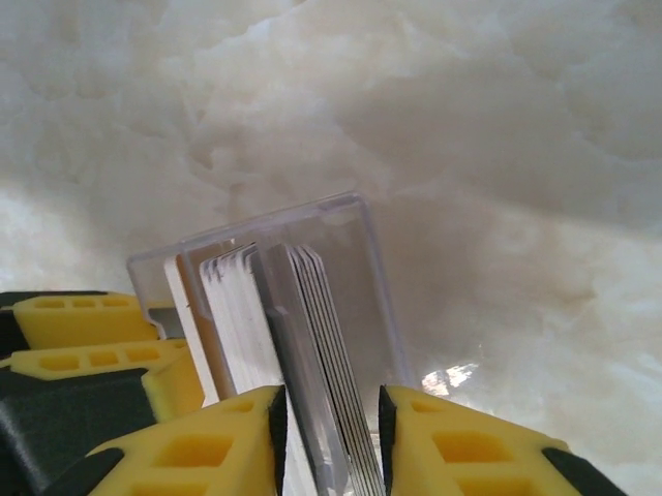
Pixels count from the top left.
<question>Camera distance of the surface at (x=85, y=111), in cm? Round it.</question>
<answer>The depth of the surface at (x=85, y=111) is 20 centimeters.</answer>
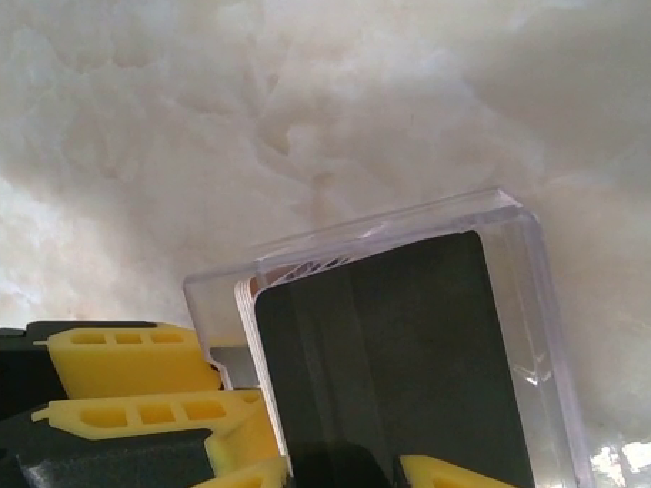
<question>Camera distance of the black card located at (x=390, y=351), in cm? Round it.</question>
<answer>The depth of the black card located at (x=390, y=351) is 10 centimeters.</answer>
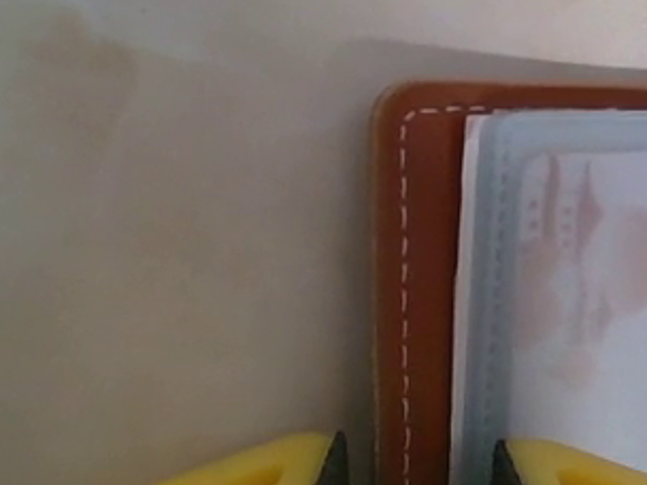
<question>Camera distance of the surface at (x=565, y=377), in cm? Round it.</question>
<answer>The depth of the surface at (x=565, y=377) is 10 centimeters.</answer>
